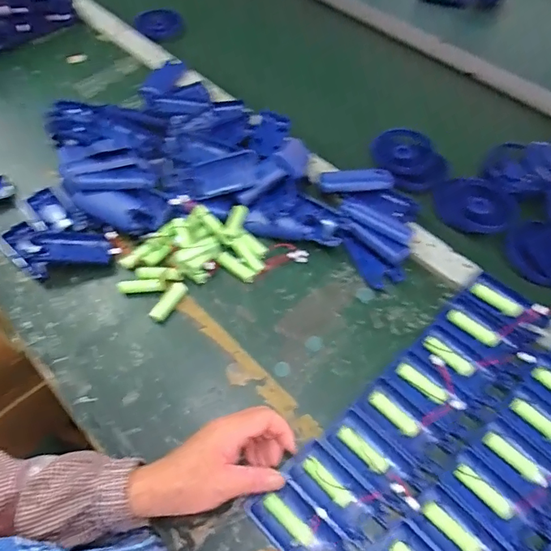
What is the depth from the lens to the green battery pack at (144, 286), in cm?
52.3
